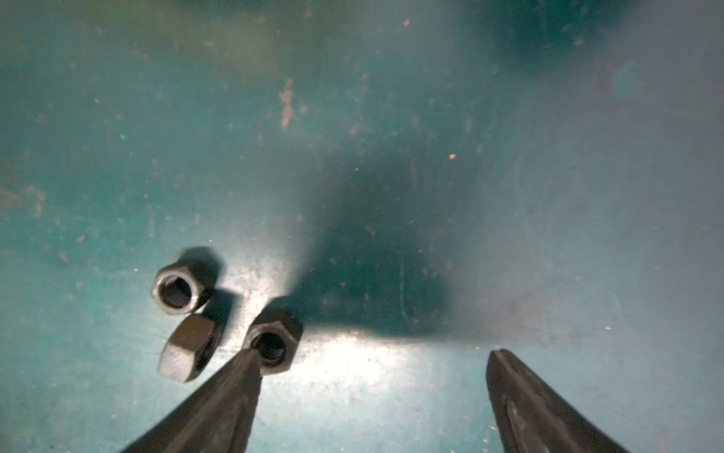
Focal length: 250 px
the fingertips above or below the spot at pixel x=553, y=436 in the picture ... Above
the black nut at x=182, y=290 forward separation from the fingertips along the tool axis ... 2.0 cm
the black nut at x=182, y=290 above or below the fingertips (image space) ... Above
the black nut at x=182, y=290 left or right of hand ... Left
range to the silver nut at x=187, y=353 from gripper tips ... 6.5 cm
